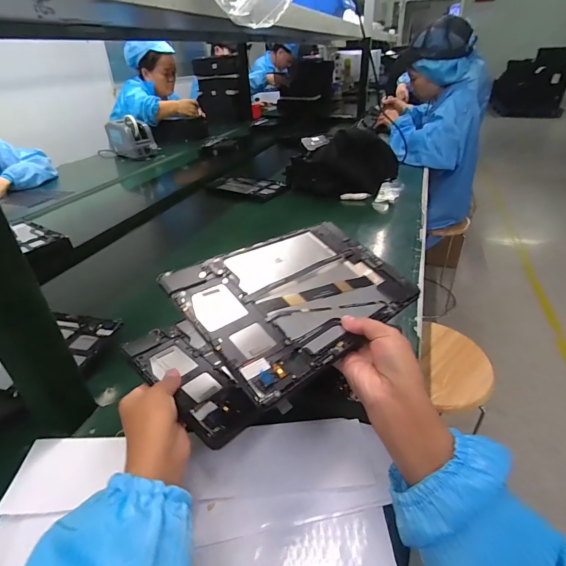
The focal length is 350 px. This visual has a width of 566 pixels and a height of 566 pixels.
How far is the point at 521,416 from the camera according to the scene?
1196 mm

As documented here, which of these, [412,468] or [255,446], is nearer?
[412,468]

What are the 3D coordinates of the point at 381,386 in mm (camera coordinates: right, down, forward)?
(77, 81, 275)

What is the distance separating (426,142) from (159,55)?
50.84 inches

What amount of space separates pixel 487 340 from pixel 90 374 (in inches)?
65.24

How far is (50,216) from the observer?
40.40 inches

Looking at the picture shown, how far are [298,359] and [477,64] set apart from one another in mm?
2287

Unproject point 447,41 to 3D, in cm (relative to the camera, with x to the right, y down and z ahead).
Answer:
(56.0, -82.5, 120.1)

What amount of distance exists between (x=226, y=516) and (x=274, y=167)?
1893mm

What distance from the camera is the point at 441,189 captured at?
1.395m

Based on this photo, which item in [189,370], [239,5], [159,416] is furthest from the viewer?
[239,5]

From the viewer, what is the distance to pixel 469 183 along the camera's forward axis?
4.520ft

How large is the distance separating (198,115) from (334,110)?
1332mm

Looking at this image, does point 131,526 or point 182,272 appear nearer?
point 131,526

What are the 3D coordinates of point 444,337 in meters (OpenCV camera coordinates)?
(0.429, 0.144, 0.934)

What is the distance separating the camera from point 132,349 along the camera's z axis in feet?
1.201

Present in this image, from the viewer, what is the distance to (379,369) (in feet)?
0.924

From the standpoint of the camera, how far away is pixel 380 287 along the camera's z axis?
0.389 meters

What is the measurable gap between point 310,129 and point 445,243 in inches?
35.63

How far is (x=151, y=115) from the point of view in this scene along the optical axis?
5.281 ft

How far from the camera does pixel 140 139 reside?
1422mm

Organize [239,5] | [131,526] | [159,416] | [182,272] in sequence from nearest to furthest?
[131,526], [159,416], [182,272], [239,5]

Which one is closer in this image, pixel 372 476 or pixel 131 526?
pixel 131 526
